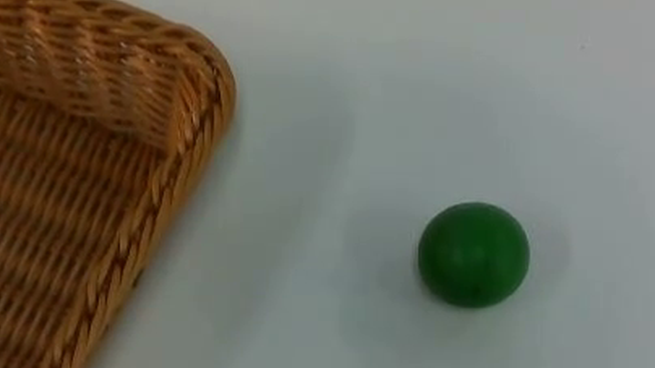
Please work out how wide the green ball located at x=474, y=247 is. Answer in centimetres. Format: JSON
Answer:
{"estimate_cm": 4.3}
